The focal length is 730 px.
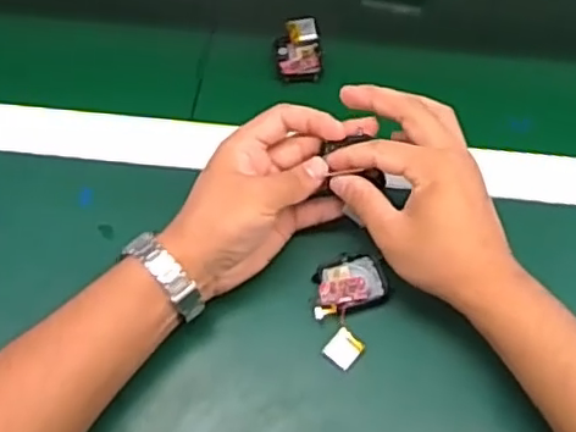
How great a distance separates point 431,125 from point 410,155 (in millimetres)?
28

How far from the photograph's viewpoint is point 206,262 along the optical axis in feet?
1.461

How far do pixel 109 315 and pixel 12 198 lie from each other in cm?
15.7

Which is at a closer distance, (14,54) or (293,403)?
(293,403)

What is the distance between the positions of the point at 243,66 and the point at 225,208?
7.16 inches

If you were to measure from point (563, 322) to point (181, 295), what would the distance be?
220mm

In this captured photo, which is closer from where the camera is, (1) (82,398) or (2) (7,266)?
(1) (82,398)

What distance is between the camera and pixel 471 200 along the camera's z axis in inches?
16.56

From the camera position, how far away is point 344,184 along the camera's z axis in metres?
0.460

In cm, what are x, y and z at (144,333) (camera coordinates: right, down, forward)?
(-8.4, 6.9, 43.5)

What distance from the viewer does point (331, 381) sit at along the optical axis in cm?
45.8

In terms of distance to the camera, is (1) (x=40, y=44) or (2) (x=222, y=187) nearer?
(2) (x=222, y=187)

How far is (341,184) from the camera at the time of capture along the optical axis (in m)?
0.462

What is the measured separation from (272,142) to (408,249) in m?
0.112

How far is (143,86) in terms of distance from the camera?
790mm

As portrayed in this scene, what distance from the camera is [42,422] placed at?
0.396 meters

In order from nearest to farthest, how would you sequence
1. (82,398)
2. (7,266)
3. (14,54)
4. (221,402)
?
(82,398)
(221,402)
(7,266)
(14,54)

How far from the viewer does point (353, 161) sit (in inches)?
17.85

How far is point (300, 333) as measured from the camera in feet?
1.546

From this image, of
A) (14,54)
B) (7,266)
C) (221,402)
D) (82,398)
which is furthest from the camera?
(14,54)

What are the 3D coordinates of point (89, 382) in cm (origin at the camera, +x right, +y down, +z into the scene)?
(-11.1, 9.3, 41.7)

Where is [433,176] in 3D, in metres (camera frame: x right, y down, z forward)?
(0.084, -0.023, 0.422)

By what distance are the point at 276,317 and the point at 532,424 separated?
6.73 inches
